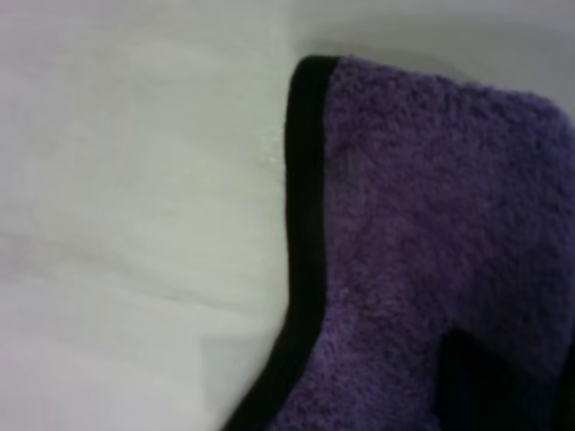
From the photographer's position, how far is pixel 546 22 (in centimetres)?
11.1

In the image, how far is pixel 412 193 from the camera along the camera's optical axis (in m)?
0.115

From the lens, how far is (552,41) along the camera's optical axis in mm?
112

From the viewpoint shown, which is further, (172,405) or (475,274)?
(172,405)

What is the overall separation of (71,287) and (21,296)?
0.042 ft

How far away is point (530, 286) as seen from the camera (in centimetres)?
11.2

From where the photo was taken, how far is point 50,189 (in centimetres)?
12.6

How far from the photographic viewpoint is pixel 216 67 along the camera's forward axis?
0.385ft

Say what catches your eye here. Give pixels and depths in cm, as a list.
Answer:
- rag [421,225]: 11.6 cm

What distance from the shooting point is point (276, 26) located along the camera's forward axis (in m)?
0.115

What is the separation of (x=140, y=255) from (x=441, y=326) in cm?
7.0

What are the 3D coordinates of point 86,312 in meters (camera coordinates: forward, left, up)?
(0.132, 0.047, -0.022)

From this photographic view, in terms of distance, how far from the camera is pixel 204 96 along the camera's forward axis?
11.9 cm

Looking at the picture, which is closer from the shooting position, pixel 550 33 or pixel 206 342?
pixel 550 33

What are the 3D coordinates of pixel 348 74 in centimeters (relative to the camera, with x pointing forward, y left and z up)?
(11.5, -1.4, 3.0)

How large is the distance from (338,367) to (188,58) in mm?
75

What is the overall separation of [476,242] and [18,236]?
0.103 m
